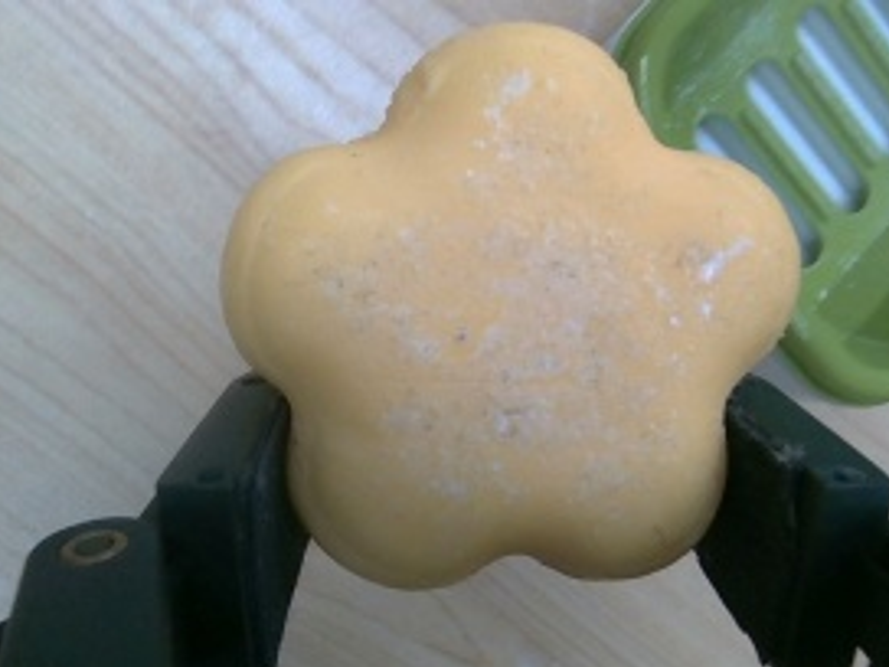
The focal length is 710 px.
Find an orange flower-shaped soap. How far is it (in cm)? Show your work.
Pixel: (511, 302)
Edges: (294, 496), (740, 169)
Size in the image = √((740 - 294)² + (496 - 169)²) = 553 px
Physical size ≈ 6.2 cm
Depth = focal length · physical size / size in the image = 710 · 6.2 / 553 = 8.0 cm
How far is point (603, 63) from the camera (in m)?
0.074
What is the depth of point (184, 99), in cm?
14.3
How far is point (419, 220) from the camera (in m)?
0.073
